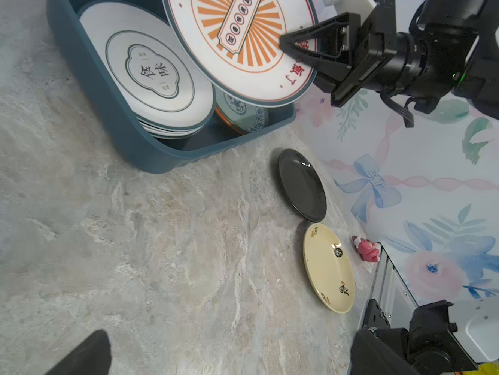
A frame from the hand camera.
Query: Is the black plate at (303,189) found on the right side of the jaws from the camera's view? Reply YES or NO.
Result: YES
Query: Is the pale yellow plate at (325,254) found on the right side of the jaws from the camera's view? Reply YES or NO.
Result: YES
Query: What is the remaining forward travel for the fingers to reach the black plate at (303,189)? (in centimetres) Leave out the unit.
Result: 39.9
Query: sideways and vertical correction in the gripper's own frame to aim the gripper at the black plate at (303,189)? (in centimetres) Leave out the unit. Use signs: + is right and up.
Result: 14.0, -13.1
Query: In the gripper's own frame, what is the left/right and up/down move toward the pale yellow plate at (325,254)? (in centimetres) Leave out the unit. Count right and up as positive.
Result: 17.8, -22.5
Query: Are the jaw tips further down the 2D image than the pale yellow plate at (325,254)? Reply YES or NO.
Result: YES
